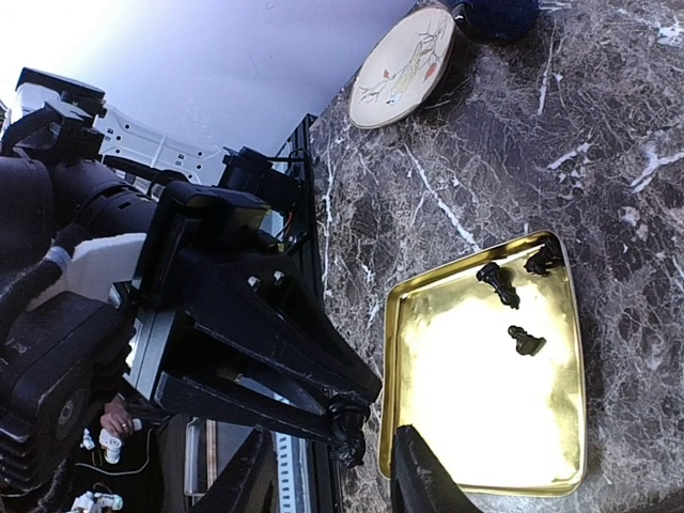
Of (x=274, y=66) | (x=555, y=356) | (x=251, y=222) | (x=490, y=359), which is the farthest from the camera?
(x=274, y=66)

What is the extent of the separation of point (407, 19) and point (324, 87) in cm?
25.1

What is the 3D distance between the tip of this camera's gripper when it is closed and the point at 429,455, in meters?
0.03

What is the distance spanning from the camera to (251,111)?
2.255 feet

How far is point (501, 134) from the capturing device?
0.29 m

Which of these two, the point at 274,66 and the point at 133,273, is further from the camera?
the point at 274,66

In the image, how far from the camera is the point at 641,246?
0.561 ft

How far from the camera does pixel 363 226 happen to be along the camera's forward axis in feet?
1.41

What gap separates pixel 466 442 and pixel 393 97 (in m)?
0.40

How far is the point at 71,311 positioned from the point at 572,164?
299mm

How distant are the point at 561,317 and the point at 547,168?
4.56 inches

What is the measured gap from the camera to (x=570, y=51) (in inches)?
9.47

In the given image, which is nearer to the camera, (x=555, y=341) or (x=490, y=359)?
(x=555, y=341)

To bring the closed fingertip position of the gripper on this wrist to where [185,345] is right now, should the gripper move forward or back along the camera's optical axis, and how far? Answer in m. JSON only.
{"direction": "forward", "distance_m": 0.038}

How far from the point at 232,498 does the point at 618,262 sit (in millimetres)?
239

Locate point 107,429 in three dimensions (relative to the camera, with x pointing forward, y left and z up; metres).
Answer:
(0.680, 0.524, -0.401)

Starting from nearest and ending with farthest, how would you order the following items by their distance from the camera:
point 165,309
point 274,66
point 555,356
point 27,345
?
point 27,345 → point 165,309 → point 555,356 → point 274,66

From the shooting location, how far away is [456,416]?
24.9 cm

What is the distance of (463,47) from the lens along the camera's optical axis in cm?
36.3

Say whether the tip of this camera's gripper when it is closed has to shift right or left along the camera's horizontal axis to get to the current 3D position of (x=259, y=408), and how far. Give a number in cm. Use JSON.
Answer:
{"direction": "left", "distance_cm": 2.7}

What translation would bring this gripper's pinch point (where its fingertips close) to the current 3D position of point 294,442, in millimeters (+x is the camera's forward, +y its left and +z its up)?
(312, 46, -173)

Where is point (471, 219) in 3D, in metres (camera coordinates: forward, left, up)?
(0.298, -0.120, 0.032)

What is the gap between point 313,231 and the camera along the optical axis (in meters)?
0.53

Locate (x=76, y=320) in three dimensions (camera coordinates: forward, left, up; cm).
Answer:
(7.8, 6.6, -1.6)

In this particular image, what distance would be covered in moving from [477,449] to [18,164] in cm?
32.2

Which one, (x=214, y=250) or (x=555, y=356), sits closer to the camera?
(x=214, y=250)

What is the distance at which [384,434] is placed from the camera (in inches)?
11.36
